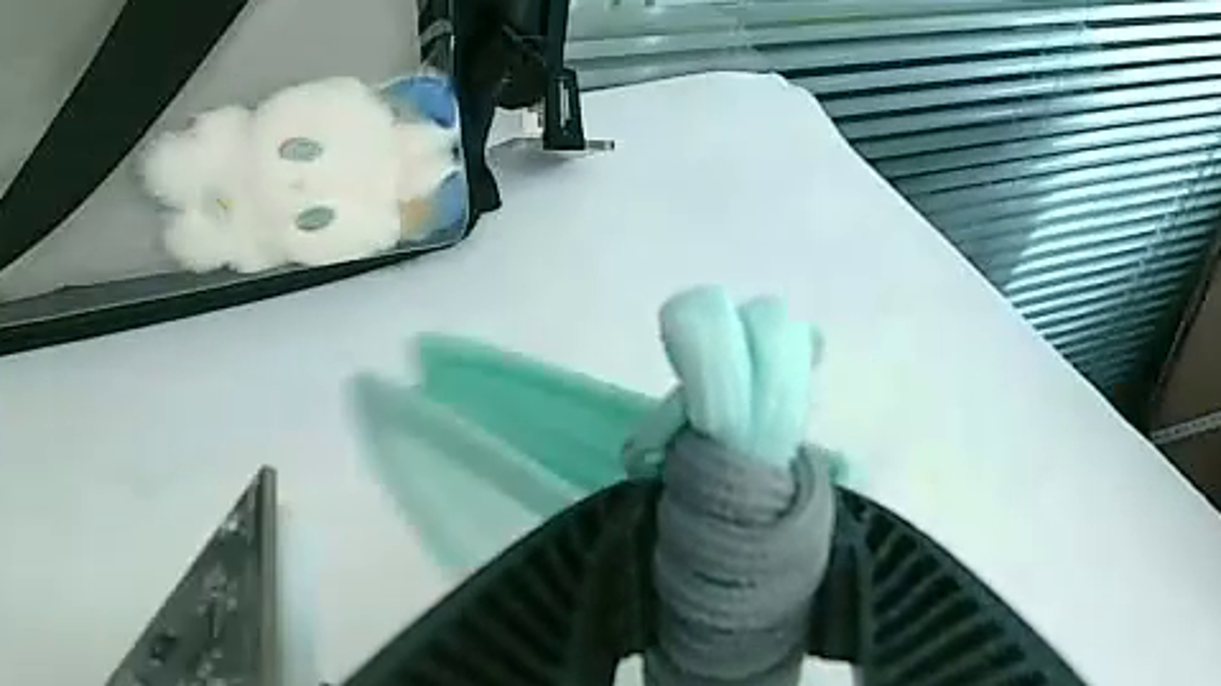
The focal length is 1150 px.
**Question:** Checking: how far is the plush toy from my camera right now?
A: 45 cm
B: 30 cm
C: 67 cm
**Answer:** A: 45 cm

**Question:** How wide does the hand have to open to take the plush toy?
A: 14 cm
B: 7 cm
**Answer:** B: 7 cm

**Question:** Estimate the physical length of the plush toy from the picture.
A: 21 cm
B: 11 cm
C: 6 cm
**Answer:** B: 11 cm

